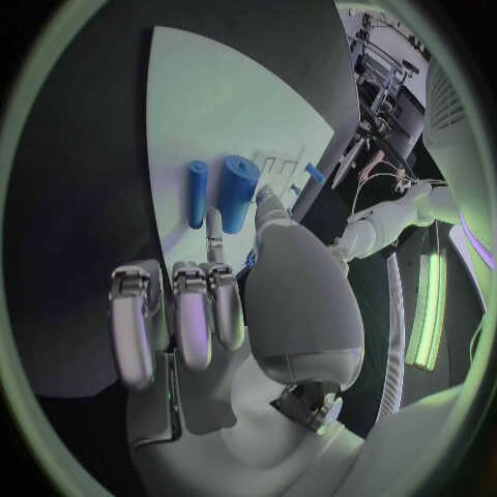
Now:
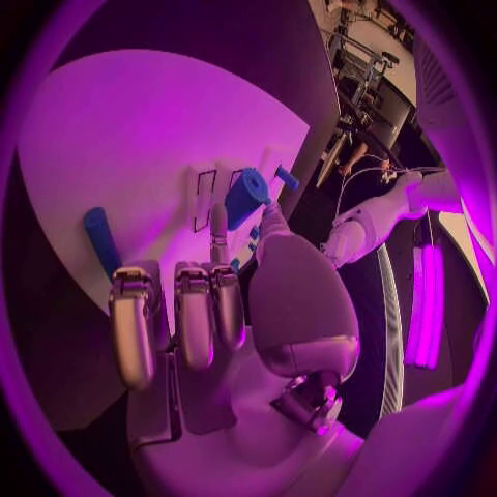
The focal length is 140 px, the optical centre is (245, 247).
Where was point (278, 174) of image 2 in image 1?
[307, 169]
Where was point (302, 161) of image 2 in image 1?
[325, 160]
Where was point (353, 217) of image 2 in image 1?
[365, 218]
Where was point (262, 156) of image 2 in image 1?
[299, 153]
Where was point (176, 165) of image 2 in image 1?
[251, 147]
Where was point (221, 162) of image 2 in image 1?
[276, 152]
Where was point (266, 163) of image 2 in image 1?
[301, 159]
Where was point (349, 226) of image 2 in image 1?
[361, 225]
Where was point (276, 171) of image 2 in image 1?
[307, 167]
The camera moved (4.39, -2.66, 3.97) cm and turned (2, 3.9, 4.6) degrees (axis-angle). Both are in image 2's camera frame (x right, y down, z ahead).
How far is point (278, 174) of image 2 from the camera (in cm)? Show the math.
Match in image 1: (307, 169)
Lens distortion: too large to triangulate
Depth by eye ≈ 22.8 cm
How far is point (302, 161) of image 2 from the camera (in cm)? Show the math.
Match in image 1: (325, 160)
Lens distortion: too large to triangulate
Depth by eye ≈ 34.6 cm
